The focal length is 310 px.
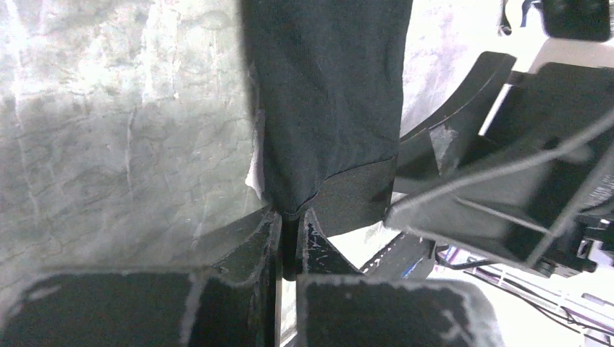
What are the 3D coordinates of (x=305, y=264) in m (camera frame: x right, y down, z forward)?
(0.000, 0.023, 0.080)

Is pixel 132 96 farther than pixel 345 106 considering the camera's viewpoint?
No

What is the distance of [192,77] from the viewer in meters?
0.10

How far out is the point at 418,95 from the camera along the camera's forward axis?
242 millimetres

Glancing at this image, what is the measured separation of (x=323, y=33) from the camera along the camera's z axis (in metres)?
0.14

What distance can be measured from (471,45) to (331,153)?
9.39 inches

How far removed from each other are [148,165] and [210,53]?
0.04 meters

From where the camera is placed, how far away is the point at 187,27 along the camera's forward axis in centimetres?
9.5

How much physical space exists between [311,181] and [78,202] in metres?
0.09

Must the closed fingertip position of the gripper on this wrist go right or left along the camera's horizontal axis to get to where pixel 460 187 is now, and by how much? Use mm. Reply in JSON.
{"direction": "right", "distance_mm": 79}

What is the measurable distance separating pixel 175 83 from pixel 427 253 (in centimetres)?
38.5

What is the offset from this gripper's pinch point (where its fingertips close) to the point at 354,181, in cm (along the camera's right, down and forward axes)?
(3.4, -1.4, 3.1)

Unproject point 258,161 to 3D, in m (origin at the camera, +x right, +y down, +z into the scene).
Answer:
(-0.020, -0.006, 0.135)

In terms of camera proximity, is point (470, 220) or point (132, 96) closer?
point (132, 96)

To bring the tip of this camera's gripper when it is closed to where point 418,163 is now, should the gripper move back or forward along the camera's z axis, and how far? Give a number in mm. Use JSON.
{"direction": "forward", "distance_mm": 50}

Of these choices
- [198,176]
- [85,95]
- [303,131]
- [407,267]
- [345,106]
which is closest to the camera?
[85,95]

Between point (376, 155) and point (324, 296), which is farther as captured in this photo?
point (376, 155)

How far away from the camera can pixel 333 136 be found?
0.517 ft

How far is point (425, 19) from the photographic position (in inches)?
8.41

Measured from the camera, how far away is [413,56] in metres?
0.22

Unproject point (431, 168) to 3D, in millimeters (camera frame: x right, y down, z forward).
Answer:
(82, -4, 203)

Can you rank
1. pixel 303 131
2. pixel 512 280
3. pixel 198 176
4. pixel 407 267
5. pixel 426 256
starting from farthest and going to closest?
pixel 512 280 > pixel 426 256 > pixel 407 267 > pixel 303 131 > pixel 198 176

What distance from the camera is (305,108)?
140 mm

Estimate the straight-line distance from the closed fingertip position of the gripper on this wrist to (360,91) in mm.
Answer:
75

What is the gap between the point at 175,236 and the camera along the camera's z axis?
11.4 cm

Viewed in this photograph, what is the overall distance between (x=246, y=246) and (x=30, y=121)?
0.06 m

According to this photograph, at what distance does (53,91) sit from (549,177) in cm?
19.6
